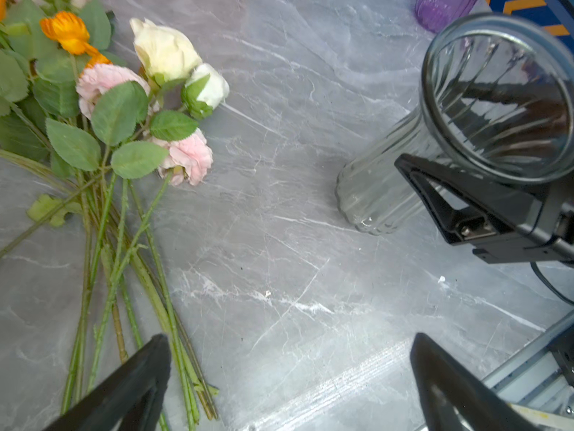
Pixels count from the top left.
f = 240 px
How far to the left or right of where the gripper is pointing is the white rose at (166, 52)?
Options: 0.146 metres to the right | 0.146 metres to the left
0.146 metres to the left
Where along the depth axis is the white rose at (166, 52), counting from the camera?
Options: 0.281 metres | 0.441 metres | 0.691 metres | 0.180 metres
0.281 metres
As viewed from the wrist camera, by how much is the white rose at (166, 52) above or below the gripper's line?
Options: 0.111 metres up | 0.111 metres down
0.111 metres up
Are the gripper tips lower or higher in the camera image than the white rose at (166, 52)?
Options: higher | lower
lower
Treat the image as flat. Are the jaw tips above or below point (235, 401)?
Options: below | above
above
